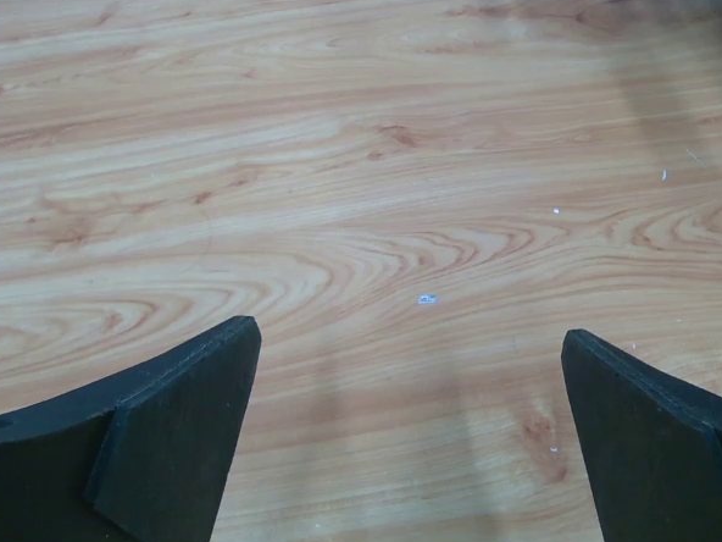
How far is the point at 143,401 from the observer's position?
9.3 centimetres

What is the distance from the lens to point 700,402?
8.6 cm

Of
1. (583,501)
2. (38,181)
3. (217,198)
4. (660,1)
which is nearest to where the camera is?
(583,501)

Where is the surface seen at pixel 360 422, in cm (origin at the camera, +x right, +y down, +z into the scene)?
(0.0, 6.3, 21.8)

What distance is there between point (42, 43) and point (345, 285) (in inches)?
11.78

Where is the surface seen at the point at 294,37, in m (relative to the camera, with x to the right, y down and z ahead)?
(-0.044, -0.157, 0.359)

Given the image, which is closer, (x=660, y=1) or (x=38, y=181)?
(x=38, y=181)

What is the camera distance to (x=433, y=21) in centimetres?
35.2

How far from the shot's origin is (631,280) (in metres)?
0.235

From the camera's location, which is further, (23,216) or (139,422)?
(23,216)

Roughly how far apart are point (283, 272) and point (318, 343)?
0.140 feet

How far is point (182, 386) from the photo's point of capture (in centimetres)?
10.8

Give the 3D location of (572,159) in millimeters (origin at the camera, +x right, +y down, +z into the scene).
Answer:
(115, -61, 276)

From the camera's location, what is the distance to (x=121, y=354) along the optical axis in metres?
0.249

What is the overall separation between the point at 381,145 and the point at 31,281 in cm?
19.2

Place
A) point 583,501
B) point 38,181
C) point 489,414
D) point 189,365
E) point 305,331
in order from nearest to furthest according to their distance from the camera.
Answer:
1. point 189,365
2. point 583,501
3. point 489,414
4. point 305,331
5. point 38,181

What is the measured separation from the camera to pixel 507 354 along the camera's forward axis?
22.4cm

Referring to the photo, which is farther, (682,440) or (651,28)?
(651,28)

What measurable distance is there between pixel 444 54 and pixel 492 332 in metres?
0.195

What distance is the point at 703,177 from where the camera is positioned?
26.0cm

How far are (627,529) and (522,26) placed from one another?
1.068 ft

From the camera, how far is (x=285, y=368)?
0.235m

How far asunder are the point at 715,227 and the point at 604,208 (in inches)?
2.13
